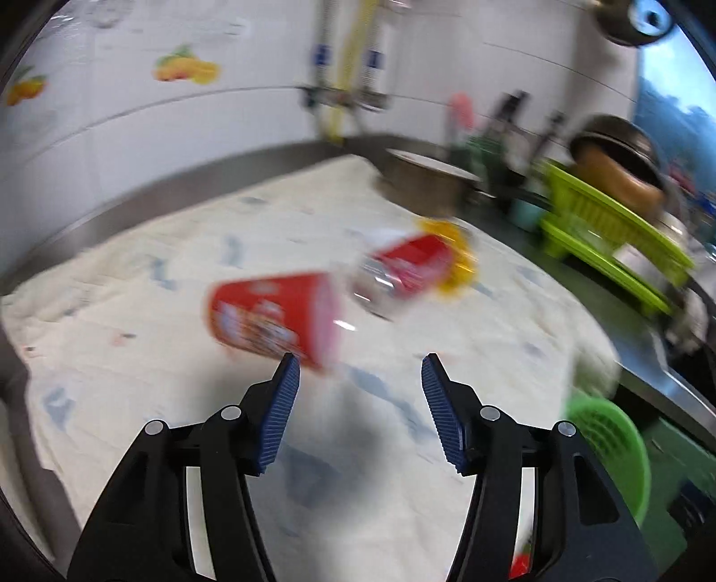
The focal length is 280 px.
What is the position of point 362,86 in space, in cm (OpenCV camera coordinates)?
(0.3, -42.3, 46.4)

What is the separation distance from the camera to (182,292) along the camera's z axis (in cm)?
27.9

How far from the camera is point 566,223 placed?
1.400ft

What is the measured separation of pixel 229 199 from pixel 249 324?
26.5 centimetres

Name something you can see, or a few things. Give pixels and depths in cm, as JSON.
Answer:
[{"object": "red plastic cup", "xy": [273, 320], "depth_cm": 19.5}, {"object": "yellow wrapper", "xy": [457, 260], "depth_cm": 30.4}, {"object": "red drink can", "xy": [403, 271], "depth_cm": 25.7}]

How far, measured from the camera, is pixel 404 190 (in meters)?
0.499

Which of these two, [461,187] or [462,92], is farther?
[462,92]

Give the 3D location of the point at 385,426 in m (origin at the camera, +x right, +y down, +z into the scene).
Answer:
(0.019, 0.108, 0.197)

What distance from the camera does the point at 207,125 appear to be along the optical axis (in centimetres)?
30.0

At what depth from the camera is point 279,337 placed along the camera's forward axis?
197mm

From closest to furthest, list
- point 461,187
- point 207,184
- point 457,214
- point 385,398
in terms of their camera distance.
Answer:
1. point 385,398
2. point 207,184
3. point 461,187
4. point 457,214

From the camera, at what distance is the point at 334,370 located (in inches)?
9.20

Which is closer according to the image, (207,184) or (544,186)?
(207,184)

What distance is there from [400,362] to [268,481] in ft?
0.509

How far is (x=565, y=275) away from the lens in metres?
0.428

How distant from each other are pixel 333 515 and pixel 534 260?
0.514 m

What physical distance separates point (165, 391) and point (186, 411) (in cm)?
3.1

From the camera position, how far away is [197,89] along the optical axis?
252 mm
